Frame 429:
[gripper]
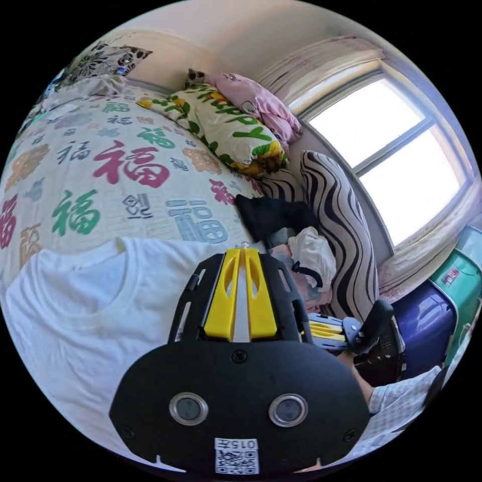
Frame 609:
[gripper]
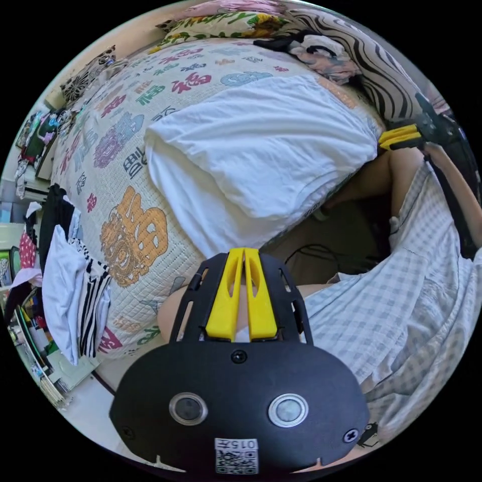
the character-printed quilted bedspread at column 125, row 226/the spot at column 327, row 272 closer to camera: character-printed quilted bedspread at column 125, row 226
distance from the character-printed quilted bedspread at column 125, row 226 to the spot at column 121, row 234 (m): 0.020
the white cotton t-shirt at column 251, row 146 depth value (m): 0.226
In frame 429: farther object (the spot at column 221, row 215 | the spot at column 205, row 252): spot at column 221, row 215
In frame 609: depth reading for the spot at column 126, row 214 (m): 0.228
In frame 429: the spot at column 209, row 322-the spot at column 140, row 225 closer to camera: spot at column 209, row 322
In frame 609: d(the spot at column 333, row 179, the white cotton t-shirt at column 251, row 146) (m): 0.194
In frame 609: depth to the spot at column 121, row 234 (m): 0.228
